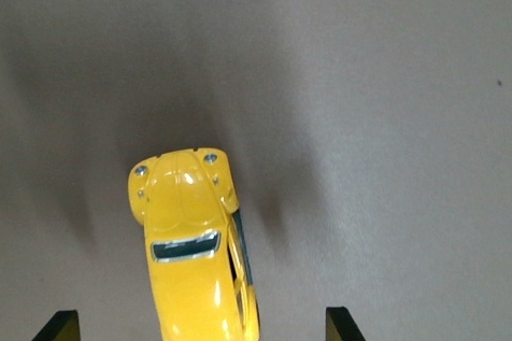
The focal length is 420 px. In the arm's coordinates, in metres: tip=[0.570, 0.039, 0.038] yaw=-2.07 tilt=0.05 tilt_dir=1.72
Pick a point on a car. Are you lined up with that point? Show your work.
Car: pixel (193, 257)
Spot straight below the gripper: (204, 311)
Offset right in the image ≈ -0.004 m
Offset up in the image ≈ 0.023 m
Image right, in the arm's axes = (cos(yaw), sin(yaw)) = (cos(-2.07), sin(-2.07)) = (-0.479, -0.878)
Image up, in the arm's axes = (-sin(yaw), cos(yaw)) = (0.878, -0.479)
Move = offset right × image right + offset up × image up = -0.004 × (-0.479, -0.878) + 0.023 × (0.878, -0.479) = (0.022, -0.008) m
Target = tip + move = (0.570, 0.039) + (0.022, -0.008) = (0.592, 0.031) m
Length of the move = √(0.022² + (-0.008)²) = 0.023 m
Lined up (within 0.02 m)? 0.023 ≥ 0.02, so no
